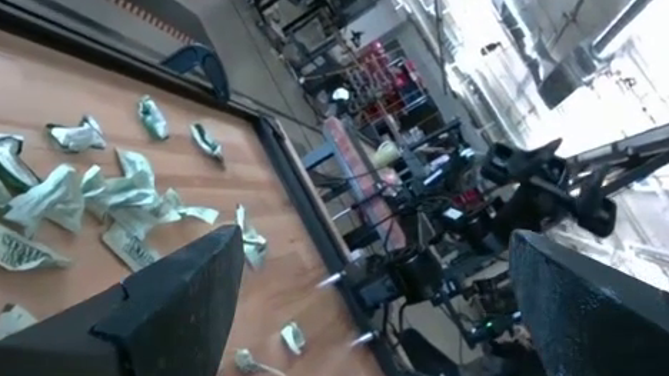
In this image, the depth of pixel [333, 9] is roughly 4.63 metres.
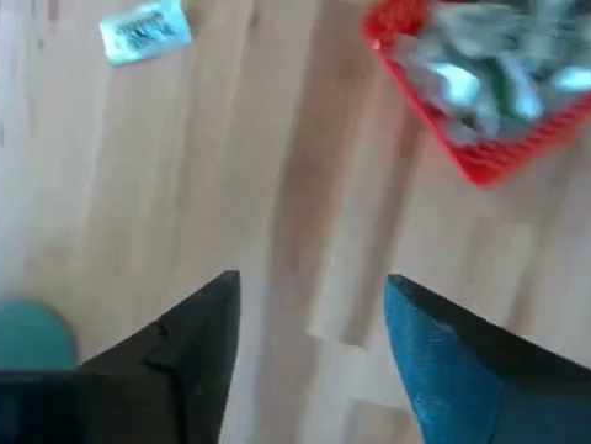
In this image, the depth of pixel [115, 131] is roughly 0.28 metres.
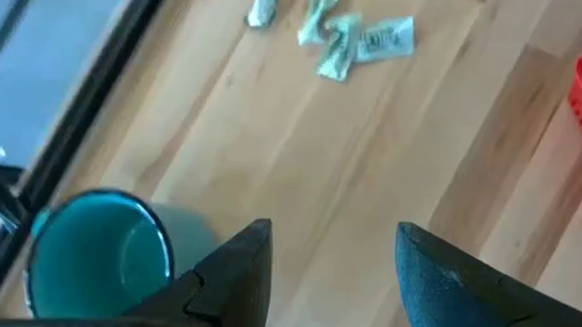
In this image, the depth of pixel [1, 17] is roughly 1.64 metres.
